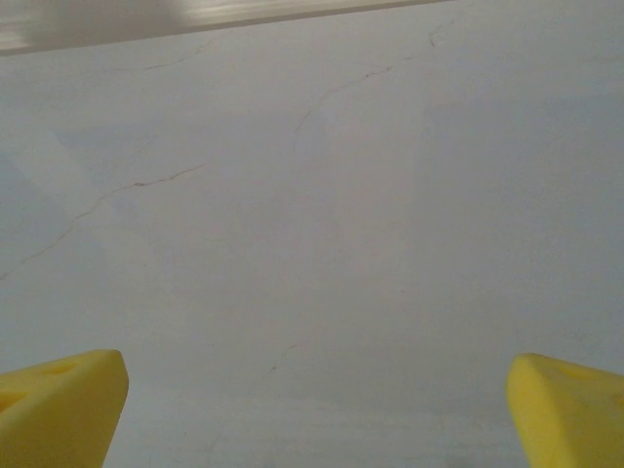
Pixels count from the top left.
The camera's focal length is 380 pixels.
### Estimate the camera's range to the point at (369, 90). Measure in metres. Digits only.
0.284

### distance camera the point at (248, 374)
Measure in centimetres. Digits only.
16.4

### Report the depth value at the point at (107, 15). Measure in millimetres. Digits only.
435

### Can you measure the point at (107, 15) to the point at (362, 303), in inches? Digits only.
18.1

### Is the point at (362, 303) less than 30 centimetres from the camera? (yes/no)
Yes.

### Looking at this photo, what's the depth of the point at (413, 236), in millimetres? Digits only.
195

